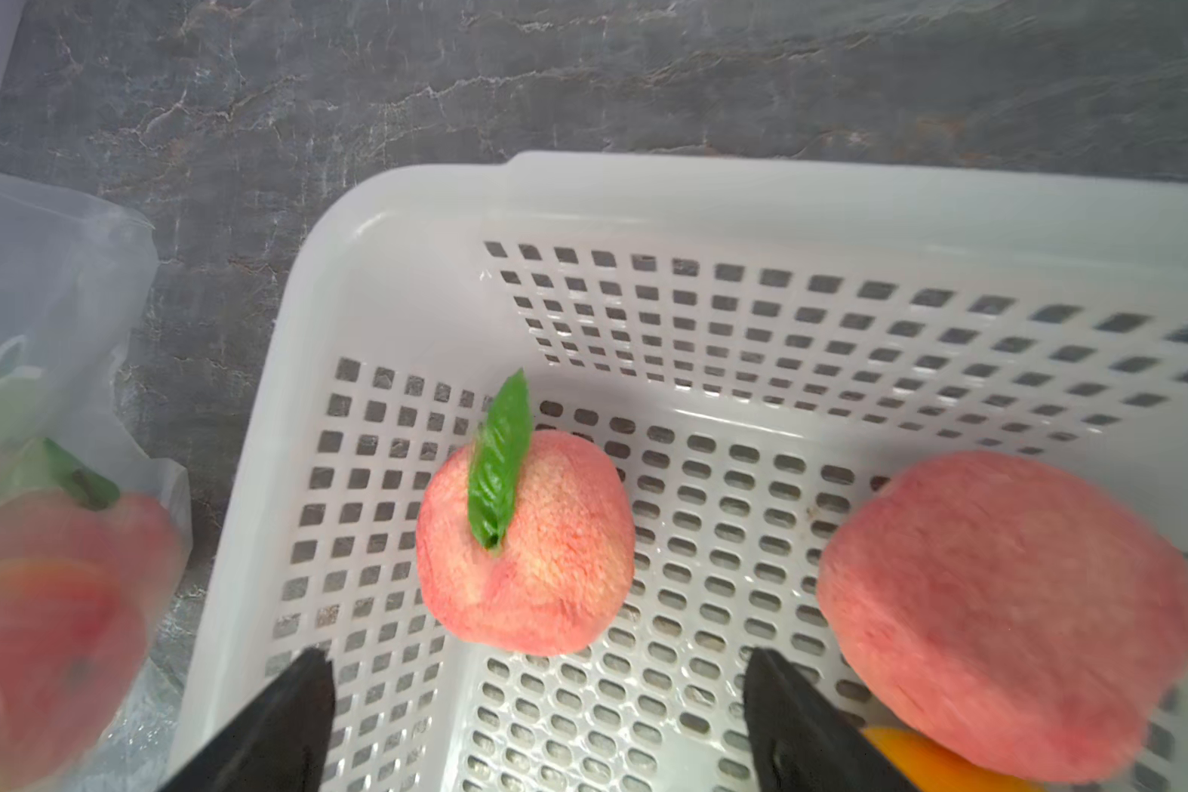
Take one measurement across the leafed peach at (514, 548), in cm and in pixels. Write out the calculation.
Real size ≈ 6.9 cm
Opposite edges: (416, 564), (634, 529)
Apparent size = √((634 − 416)² + (564 − 529)²) = 221 px
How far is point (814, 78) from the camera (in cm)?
20.6
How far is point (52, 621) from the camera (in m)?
0.182
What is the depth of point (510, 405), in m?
0.153
